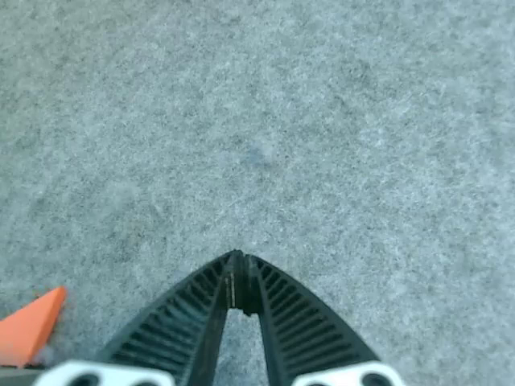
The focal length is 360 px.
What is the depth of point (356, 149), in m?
0.177
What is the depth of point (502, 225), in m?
0.151
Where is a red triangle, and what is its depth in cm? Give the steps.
Pixel: (26, 330)
Edges: (22, 308), (44, 345)
Size in pixels = sqrt((44 - 22)**2 + (345 - 308)**2) = 43 px
Actual size ~ 1.9 cm
Distance = focal length * actual size / size in pixels = 360 * 1.9 / 43 = 15.9 cm
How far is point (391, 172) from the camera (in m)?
0.169
